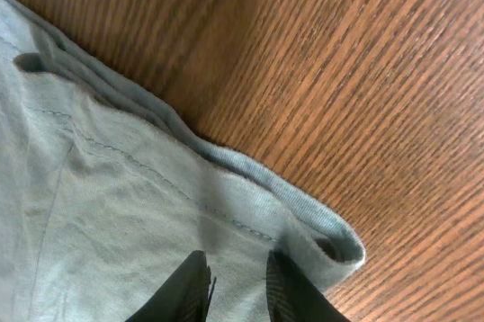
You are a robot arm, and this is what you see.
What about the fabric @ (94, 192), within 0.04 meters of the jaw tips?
no
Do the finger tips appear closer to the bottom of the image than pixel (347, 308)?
no
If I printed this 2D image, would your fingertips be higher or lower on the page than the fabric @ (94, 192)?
lower
